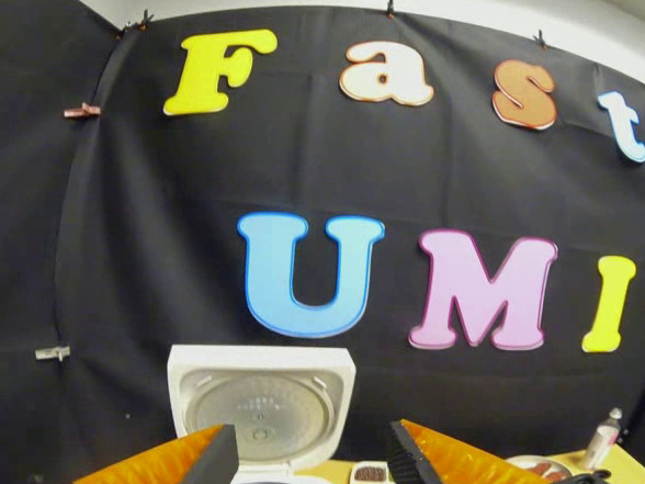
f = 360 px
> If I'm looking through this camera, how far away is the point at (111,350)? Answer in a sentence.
The depth is 744 millimeters.
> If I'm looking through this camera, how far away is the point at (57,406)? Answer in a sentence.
The depth is 633 millimeters.
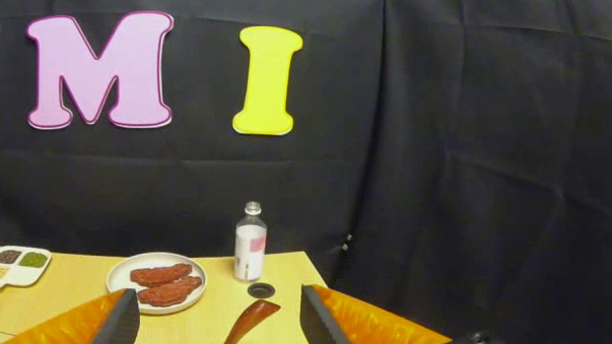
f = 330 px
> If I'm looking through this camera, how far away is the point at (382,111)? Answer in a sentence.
The depth is 899 millimeters.
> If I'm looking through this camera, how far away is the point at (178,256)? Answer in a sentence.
The depth is 630 millimeters.
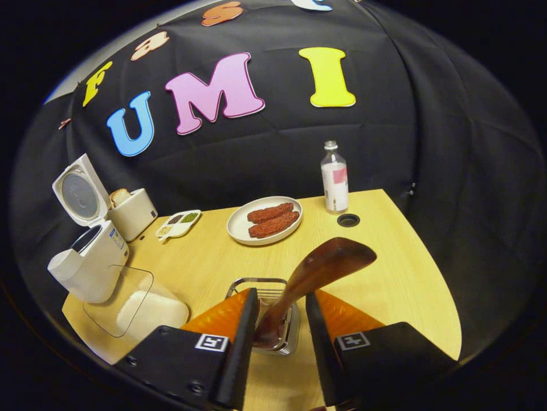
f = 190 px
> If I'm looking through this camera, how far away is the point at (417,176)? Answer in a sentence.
The depth is 548 millimeters.
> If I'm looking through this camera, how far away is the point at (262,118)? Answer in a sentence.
The depth is 536 millimeters.
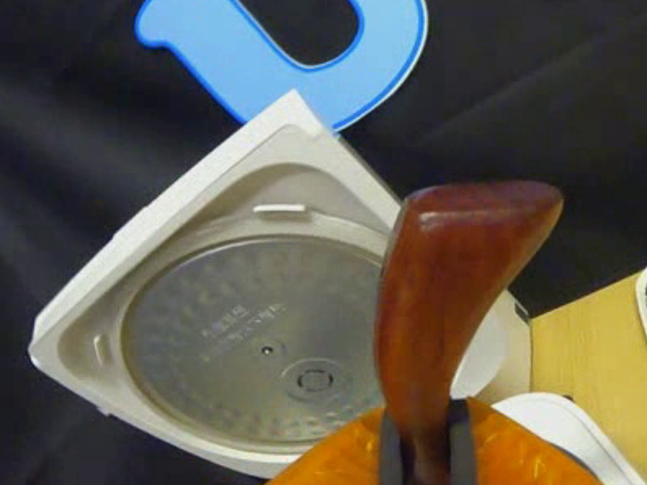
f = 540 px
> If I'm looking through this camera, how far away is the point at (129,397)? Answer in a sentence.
The depth is 289 millimeters.
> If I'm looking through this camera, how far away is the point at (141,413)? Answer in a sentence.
The depth is 293 millimeters.
